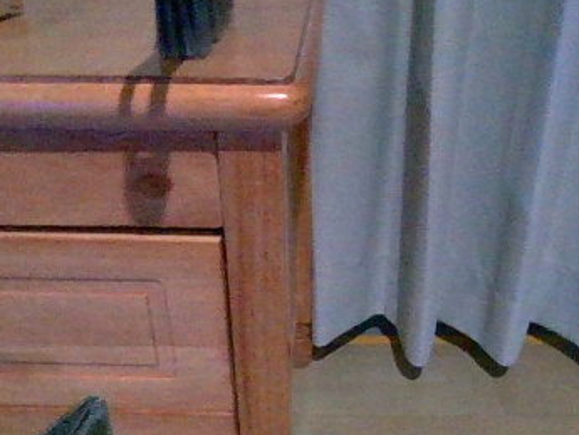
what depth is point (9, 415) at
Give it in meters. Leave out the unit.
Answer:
0.509
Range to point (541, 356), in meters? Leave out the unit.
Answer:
1.006
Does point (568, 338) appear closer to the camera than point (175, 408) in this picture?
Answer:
No
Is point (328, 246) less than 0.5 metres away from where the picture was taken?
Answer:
No
